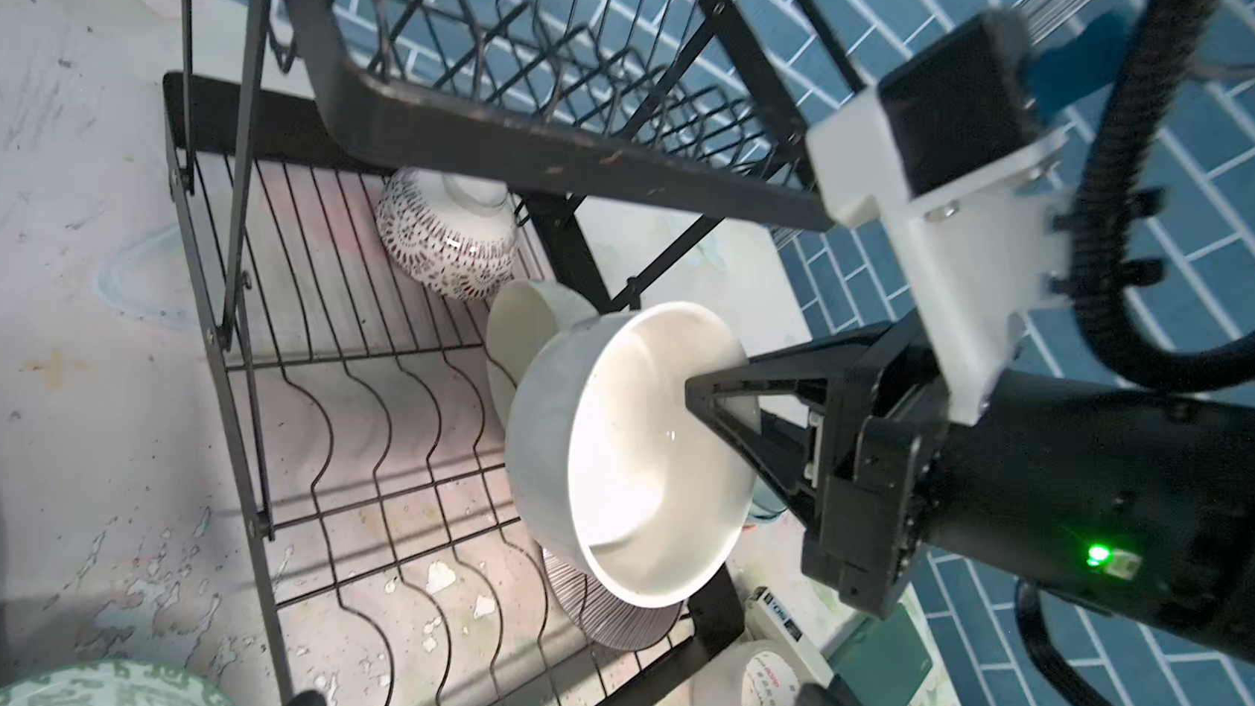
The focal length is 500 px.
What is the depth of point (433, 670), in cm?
30.2
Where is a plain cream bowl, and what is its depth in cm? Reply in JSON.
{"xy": [633, 456], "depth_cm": 23.8}
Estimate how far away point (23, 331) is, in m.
0.26
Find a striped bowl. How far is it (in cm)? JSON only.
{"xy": [603, 611], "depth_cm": 34.8}
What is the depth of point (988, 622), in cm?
63.1
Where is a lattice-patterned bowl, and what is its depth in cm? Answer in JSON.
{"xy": [449, 240], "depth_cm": 35.5}
